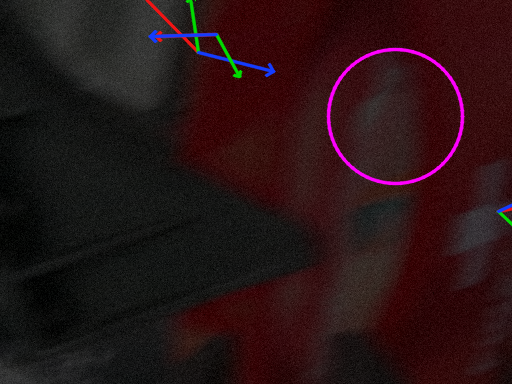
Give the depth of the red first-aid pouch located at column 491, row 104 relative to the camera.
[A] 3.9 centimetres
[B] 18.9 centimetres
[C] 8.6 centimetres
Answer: B
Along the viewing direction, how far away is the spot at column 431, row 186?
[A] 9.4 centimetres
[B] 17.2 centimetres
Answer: B
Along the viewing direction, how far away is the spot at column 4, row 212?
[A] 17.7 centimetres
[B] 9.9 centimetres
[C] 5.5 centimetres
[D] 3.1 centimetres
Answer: A
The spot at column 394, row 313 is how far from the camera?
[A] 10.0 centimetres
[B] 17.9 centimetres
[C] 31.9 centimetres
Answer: B
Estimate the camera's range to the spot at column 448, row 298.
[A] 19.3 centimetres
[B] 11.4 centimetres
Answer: A
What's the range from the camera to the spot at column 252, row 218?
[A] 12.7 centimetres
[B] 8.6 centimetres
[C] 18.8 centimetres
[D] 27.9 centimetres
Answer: C
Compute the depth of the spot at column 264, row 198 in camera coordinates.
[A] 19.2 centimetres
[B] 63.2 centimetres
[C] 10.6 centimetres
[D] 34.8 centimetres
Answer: A
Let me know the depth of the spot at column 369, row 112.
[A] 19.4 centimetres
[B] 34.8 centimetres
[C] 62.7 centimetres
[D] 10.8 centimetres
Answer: A
